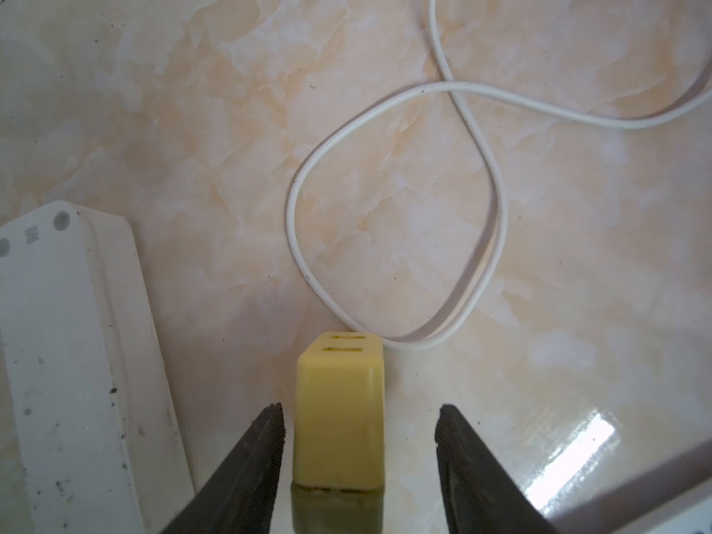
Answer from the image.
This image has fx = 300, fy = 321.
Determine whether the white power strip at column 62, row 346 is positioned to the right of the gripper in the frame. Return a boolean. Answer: false
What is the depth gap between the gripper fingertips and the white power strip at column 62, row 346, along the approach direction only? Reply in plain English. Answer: For the fingertips to be even with the white power strip at column 62, row 346, the arm must advance 17 millimetres.
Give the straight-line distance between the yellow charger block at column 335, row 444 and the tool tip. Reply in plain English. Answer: The distance from the fingertips to the yellow charger block at column 335, row 444 is 18 millimetres.
